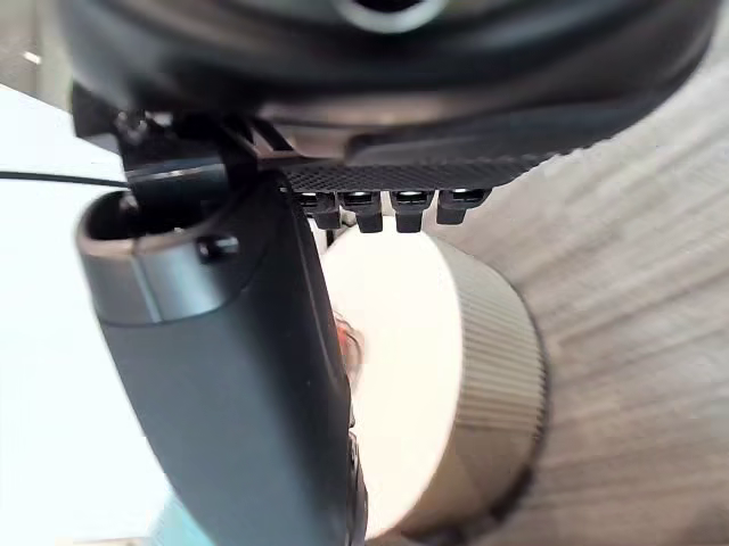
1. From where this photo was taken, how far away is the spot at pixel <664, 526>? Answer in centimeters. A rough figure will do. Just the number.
47
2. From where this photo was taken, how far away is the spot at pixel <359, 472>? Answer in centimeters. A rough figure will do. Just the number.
9
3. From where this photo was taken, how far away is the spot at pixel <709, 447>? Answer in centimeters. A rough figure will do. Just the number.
46
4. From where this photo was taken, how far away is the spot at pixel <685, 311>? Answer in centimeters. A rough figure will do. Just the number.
53
